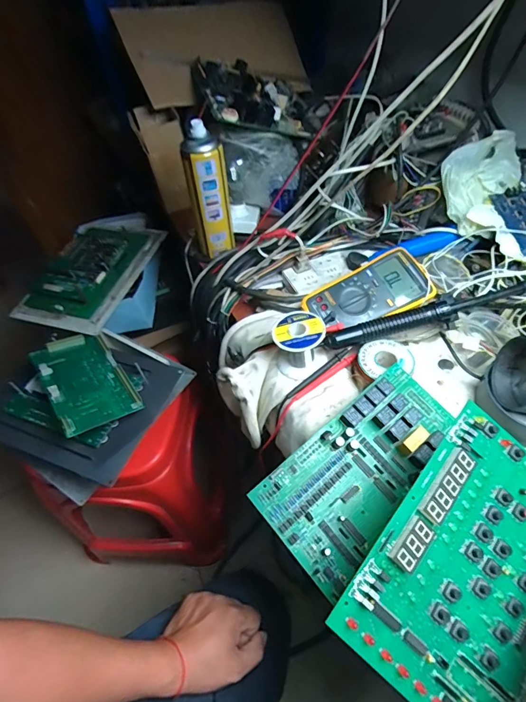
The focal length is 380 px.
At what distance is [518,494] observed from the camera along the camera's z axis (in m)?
0.325

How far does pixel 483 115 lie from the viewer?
61.4cm

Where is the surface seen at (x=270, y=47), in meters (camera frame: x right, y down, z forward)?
(0.018, -0.710, 0.890)

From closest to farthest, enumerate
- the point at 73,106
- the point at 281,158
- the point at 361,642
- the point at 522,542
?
the point at 361,642, the point at 522,542, the point at 281,158, the point at 73,106

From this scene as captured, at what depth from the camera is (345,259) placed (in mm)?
631

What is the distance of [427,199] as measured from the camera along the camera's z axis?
64.3cm

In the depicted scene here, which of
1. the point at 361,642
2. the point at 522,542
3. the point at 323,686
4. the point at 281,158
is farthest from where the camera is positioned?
the point at 323,686

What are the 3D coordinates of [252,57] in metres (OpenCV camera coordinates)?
(-0.023, -0.664, 0.859)

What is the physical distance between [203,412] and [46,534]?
23.44 inches

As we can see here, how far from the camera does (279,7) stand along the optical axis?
0.814 m

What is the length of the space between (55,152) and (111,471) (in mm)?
1123

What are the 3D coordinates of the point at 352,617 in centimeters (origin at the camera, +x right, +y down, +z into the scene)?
(6.5, 19.4, 27.7)

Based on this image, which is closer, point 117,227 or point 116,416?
point 116,416

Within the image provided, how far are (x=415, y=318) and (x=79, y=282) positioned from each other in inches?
24.96

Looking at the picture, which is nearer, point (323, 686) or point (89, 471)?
point (89, 471)

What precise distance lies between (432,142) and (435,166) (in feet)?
0.137

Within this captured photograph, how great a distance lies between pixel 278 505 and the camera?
1.229 feet

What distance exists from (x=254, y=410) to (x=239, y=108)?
0.511m

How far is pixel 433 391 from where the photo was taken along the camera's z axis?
476mm

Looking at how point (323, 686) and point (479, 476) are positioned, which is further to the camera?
point (323, 686)

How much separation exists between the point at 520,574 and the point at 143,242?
2.693ft

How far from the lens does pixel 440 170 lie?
61.0 centimetres

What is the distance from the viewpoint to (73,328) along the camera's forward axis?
28.94 inches
